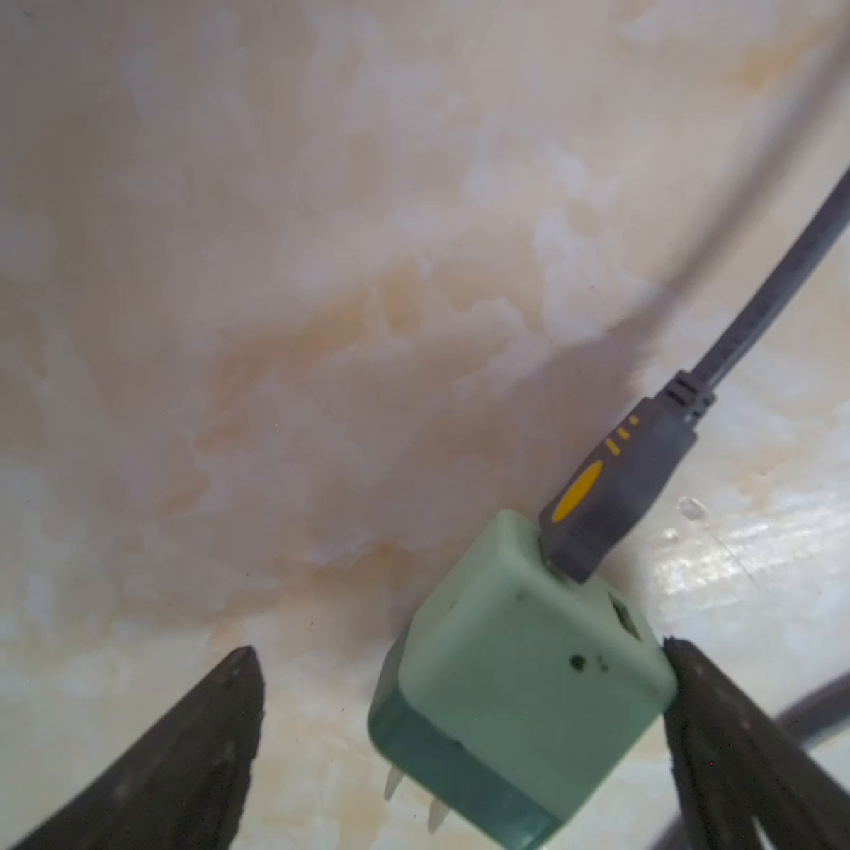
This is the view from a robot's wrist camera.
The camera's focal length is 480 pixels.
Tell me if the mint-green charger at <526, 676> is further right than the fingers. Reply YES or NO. YES
